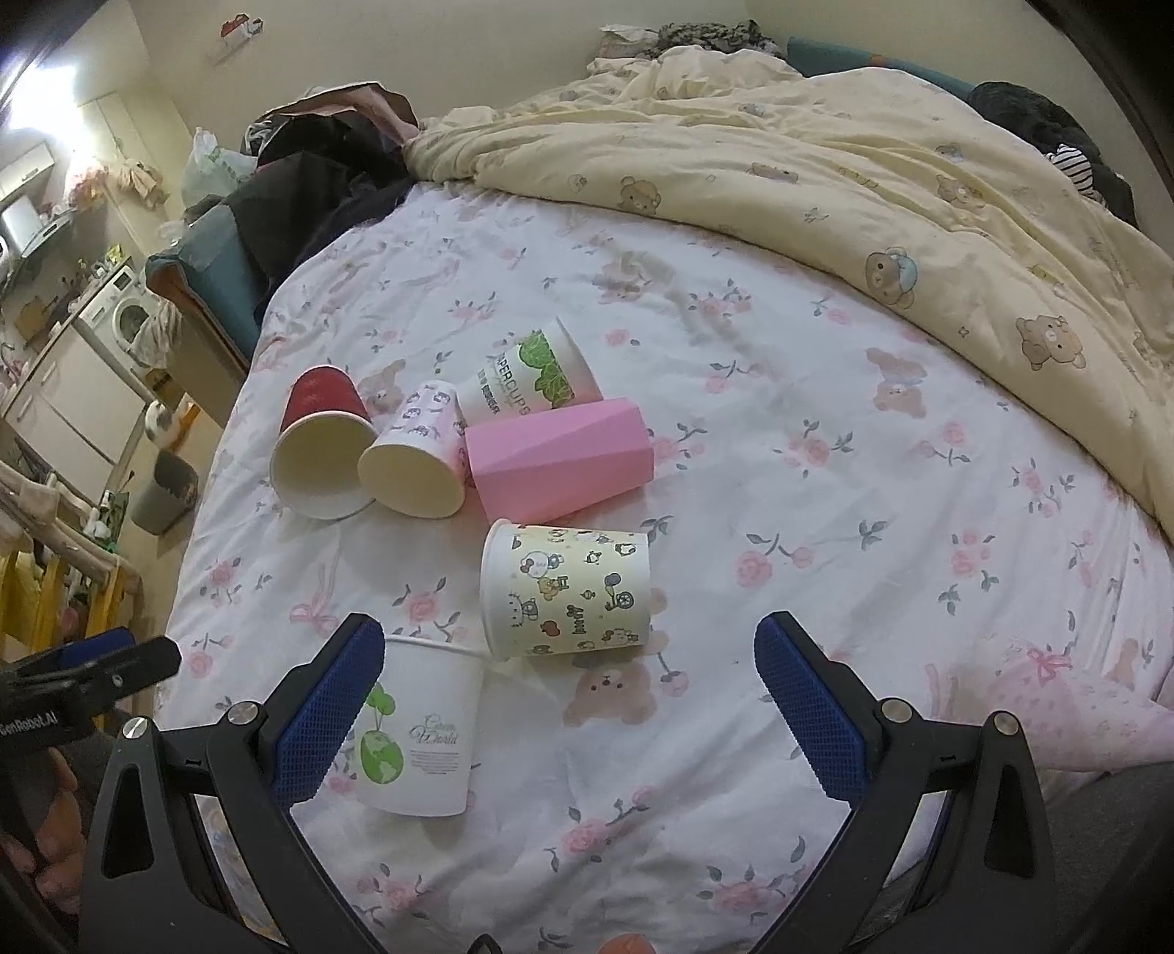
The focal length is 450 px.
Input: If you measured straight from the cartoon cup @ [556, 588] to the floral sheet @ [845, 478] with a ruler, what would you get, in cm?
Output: 18.6 cm
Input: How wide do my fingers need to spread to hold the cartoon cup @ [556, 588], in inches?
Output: 2.8 in
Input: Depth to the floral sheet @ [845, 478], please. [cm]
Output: 23.7 cm
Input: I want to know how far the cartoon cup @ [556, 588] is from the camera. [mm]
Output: 186 mm
